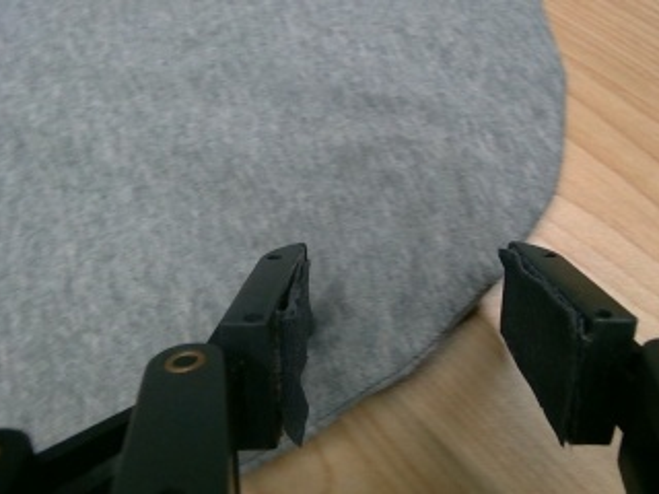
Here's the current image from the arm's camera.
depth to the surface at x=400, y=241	10 cm
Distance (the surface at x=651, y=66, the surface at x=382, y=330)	12 cm
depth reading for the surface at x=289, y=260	9 cm
